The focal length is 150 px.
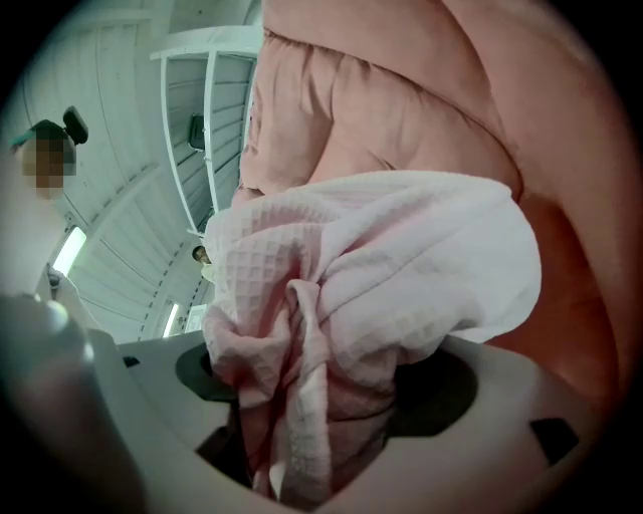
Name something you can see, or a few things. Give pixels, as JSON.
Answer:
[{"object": "cloth", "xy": [383, 271]}]

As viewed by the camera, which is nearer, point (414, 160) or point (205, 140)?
point (414, 160)

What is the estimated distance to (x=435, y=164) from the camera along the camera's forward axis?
137 millimetres

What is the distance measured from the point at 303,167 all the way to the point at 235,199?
0.926 feet

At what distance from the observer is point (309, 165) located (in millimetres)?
275

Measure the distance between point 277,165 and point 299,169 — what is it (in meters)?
0.048

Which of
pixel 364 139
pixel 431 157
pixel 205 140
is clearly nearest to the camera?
pixel 431 157

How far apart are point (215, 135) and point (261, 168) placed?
108.0 centimetres

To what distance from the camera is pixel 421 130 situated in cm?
12.4

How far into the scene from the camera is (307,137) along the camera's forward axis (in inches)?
8.88

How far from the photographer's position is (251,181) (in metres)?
0.349

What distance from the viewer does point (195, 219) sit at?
5.188ft

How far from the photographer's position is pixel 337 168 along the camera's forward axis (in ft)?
0.803

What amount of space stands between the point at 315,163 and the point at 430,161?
20.3 centimetres

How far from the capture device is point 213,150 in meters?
0.885

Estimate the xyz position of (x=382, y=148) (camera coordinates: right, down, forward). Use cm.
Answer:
(8.4, -14.3, 17.3)

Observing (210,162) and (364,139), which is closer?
(364,139)

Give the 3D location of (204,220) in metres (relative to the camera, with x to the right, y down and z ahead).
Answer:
(-1.633, -0.462, 1.807)
